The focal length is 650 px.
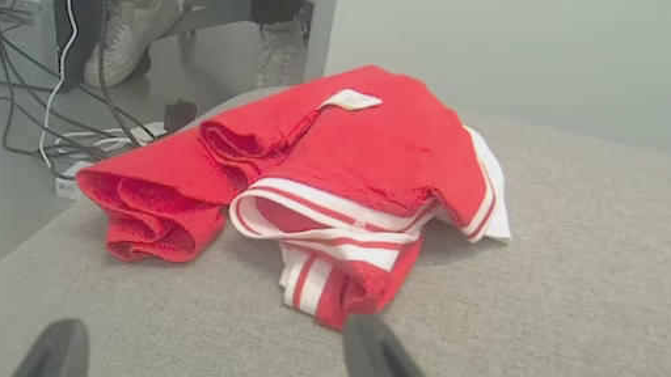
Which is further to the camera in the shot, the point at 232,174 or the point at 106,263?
the point at 232,174

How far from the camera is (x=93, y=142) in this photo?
129.8 cm

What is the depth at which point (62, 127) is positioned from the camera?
135.4 centimetres

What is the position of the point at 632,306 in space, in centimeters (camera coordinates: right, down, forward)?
(13.8, 5.7, 32.9)

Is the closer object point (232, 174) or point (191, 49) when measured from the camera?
point (232, 174)

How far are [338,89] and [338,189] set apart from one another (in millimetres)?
107

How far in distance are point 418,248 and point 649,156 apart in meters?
0.270

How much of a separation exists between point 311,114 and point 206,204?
86 mm

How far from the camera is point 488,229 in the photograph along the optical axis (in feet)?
1.147

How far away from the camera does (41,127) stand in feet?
4.355

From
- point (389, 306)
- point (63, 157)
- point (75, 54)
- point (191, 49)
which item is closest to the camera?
point (389, 306)

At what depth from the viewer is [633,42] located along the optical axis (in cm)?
80.3

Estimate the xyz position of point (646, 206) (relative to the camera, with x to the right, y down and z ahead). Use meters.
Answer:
(0.186, 0.012, 0.429)

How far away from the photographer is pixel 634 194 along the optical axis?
17.43 inches

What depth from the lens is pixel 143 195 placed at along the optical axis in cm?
34.0

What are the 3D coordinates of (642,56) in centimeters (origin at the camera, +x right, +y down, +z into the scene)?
(33.8, -14.4, 80.6)

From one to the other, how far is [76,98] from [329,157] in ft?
4.252

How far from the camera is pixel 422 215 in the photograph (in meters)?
0.331

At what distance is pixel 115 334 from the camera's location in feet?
0.911

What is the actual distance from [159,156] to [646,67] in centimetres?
64.3

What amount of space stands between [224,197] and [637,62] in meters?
0.621

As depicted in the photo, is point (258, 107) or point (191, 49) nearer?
point (258, 107)

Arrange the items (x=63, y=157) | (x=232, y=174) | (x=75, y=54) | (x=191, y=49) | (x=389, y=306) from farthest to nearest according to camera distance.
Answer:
(x=191, y=49), (x=75, y=54), (x=63, y=157), (x=232, y=174), (x=389, y=306)
